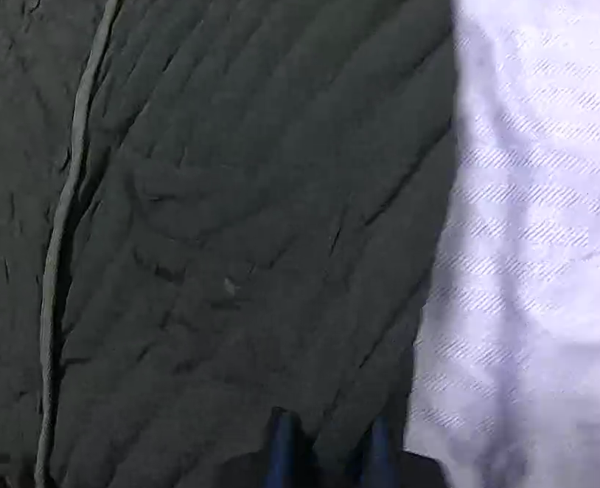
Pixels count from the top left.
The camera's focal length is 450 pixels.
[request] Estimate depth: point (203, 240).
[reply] 7.1 inches
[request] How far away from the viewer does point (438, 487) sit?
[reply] 3.0 inches
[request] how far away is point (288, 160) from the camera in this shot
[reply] 6.6 inches
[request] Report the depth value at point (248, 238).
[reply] 6.8 inches
